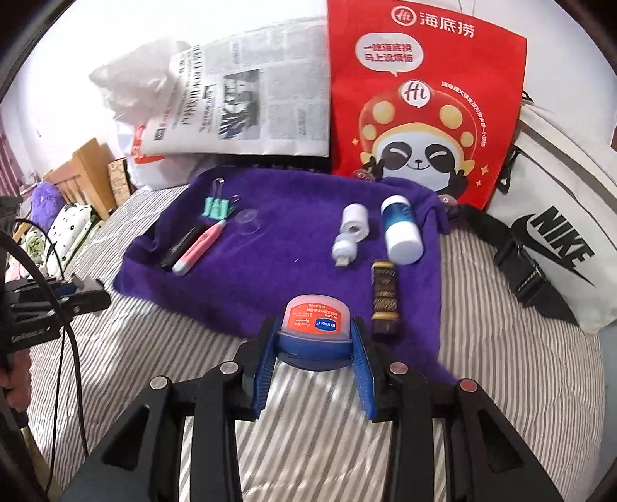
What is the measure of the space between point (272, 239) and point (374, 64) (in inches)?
9.29

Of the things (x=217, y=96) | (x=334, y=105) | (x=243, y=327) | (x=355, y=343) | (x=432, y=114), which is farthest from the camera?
(x=217, y=96)

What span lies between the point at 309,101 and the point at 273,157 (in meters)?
0.112

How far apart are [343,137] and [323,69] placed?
94mm

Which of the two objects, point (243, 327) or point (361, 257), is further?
point (361, 257)

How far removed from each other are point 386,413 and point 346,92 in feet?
0.974

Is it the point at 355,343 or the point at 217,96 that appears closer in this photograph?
the point at 355,343

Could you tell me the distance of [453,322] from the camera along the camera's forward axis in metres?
0.185

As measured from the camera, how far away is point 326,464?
11.7cm

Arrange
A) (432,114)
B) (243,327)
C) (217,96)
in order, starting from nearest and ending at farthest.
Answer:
(243,327) → (432,114) → (217,96)

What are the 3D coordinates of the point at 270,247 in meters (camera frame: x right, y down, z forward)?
(-0.041, -0.004, 0.260)

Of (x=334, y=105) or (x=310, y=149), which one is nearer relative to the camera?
(x=334, y=105)

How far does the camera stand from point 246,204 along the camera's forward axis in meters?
0.320

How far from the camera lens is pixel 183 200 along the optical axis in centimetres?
30.1

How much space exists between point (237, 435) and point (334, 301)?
0.436 ft

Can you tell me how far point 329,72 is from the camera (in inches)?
8.76

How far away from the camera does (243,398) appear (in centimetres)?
6.5

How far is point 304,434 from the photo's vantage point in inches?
5.32

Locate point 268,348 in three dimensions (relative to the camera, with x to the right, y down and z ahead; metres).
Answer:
(-0.017, 0.040, 0.091)

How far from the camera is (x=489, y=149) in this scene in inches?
8.02

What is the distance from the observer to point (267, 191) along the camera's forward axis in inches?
12.75

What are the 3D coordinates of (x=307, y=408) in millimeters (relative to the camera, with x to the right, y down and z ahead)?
(-1, 116, 150)

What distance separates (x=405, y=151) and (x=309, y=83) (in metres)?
0.144
